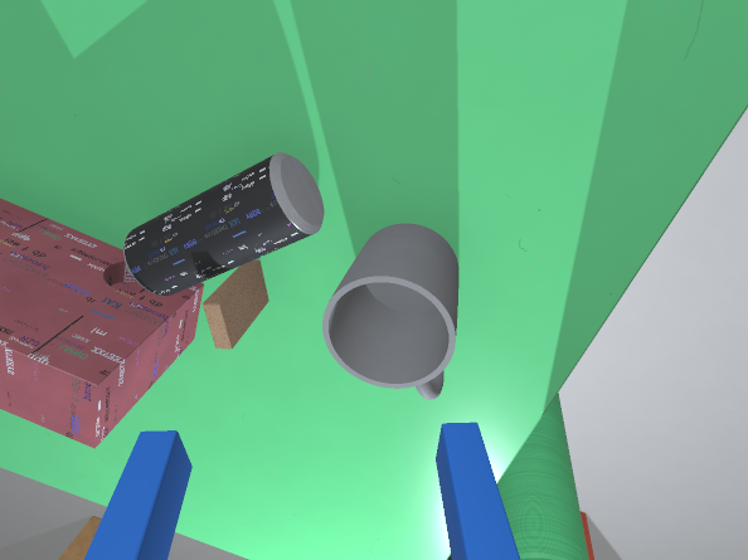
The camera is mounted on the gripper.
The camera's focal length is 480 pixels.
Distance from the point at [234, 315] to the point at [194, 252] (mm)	49
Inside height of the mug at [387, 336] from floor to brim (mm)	78
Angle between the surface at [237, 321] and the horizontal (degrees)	90
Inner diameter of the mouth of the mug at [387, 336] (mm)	68
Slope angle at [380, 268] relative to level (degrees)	89
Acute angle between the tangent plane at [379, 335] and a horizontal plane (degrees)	88
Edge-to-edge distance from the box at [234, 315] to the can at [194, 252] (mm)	4
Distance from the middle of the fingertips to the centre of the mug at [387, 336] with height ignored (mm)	65
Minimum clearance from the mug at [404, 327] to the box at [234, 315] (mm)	73
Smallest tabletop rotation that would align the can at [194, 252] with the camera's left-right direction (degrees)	27
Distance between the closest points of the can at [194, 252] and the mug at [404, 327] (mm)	29
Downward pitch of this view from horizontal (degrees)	60
